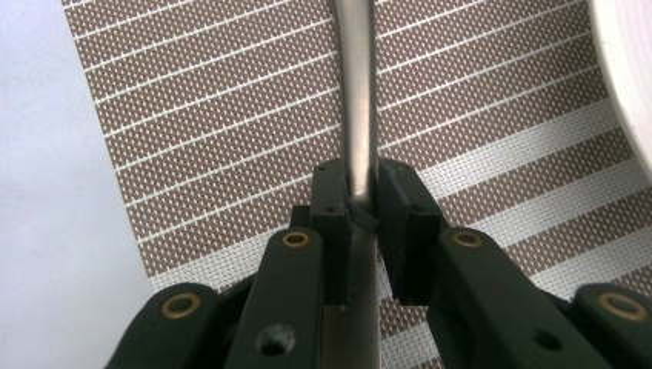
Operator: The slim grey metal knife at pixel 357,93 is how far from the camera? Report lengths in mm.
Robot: I'd say 100 millimetres.
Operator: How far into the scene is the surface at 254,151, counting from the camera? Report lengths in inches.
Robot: I'd estimate 4.5 inches.
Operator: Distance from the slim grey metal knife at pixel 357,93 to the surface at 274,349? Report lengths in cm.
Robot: My estimate is 7.5 centimetres.
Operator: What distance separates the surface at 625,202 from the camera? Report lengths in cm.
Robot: Depth: 11.3 centimetres.
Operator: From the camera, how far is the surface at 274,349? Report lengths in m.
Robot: Roughly 0.050 metres from the viewpoint.
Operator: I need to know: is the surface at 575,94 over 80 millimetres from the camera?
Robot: yep
